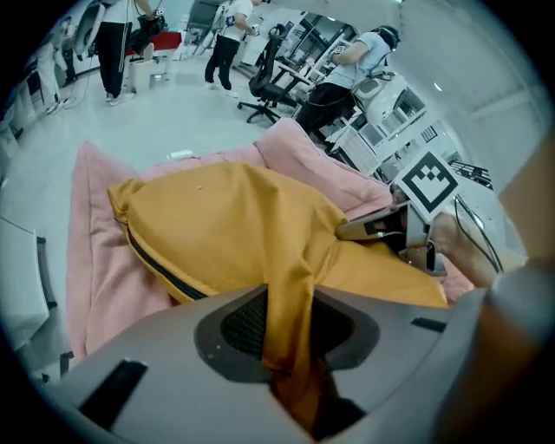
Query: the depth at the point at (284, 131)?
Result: 0.383 m.
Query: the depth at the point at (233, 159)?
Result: 0.399 m.
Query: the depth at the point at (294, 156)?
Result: 0.377 m.
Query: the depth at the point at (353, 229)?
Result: 0.181 m.
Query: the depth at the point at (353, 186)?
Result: 0.349 m.
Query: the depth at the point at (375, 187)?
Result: 0.331 m.
